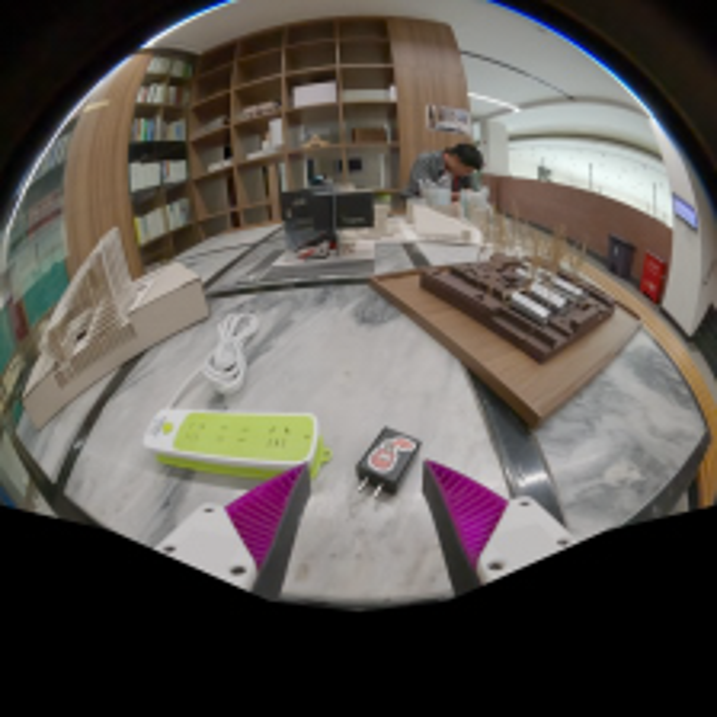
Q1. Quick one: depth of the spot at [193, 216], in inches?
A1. 90.3 inches.

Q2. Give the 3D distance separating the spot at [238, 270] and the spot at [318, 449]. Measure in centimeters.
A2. 70.8 centimeters.

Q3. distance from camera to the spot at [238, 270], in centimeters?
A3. 76.0 centimeters.

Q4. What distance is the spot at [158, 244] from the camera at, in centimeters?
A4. 200.3 centimeters.

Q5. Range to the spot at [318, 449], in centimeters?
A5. 23.6 centimeters.

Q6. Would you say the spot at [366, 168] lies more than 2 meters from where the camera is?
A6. Yes.

